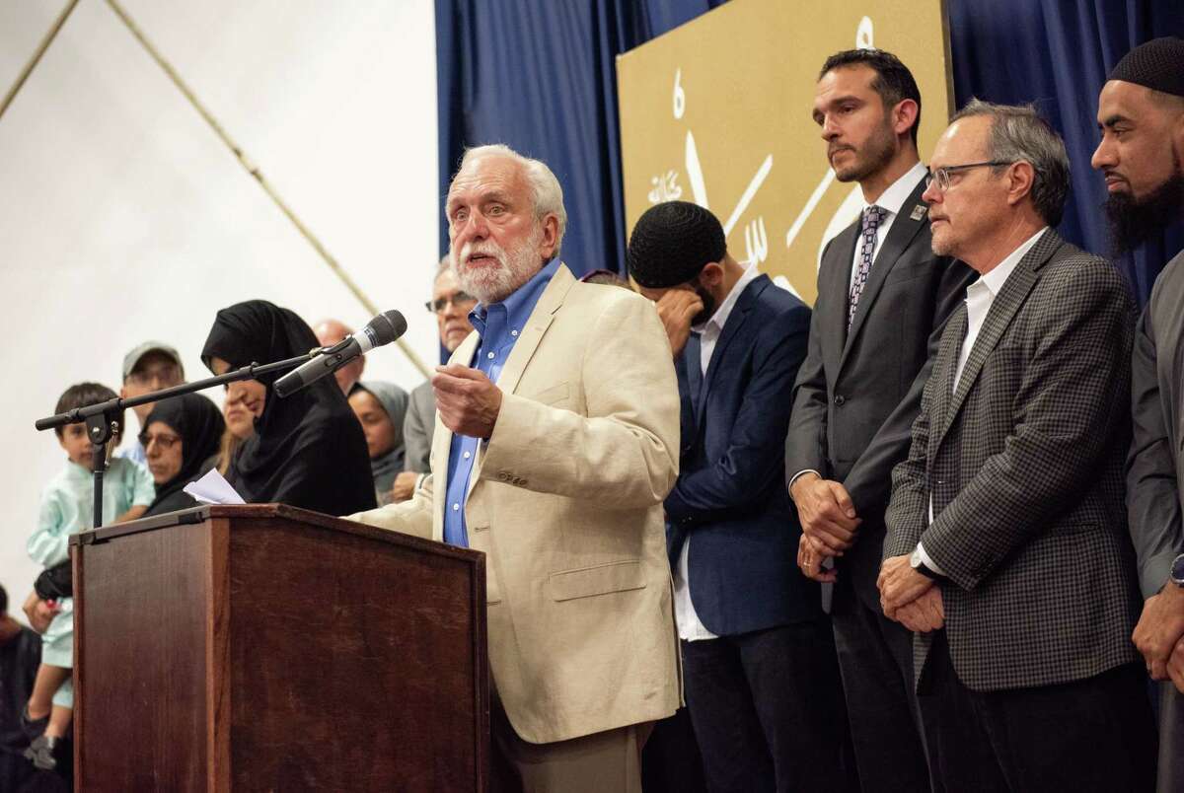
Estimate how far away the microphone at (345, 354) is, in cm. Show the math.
Edge pixels: (274, 386), (405, 318)
Actual size across the view ≈ 25.8 cm
Apparent size = √((405 − 274)² + (386 − 318)²) = 148 px
Focal length ≈ 1340 px
Distance from the camera = focal length × actual size ÷ apparent size = 1340 × 25.8 ÷ 148 = 233.6 cm
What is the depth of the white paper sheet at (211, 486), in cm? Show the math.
Edge pixels: (183, 489), (245, 503)
Actual size across the view ≈ 10.5 cm
Apparent size = √((245 − 183)² + (503 − 489)²) = 64 px
Distance from the camera = focal length × actual size ÷ apparent size = 1340 × 10.5 ÷ 64 = 219.8 cm
